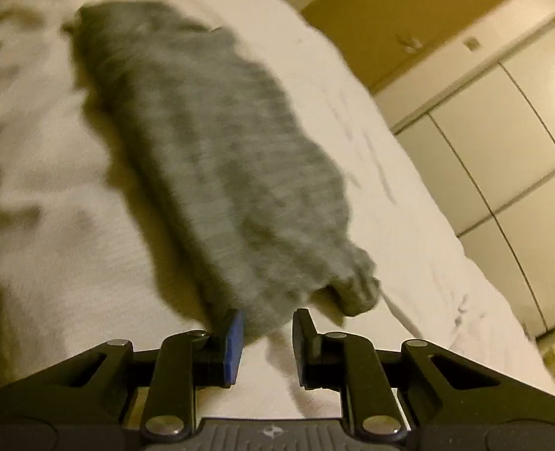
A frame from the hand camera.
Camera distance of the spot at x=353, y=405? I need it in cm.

6.0 centimeters

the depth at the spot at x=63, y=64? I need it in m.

0.182 meters

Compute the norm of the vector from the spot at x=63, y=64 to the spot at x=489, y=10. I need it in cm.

244.7 centimeters

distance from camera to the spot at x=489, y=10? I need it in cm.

167.9 centimeters

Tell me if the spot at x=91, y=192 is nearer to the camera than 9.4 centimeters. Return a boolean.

False

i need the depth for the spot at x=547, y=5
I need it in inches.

57.7 inches

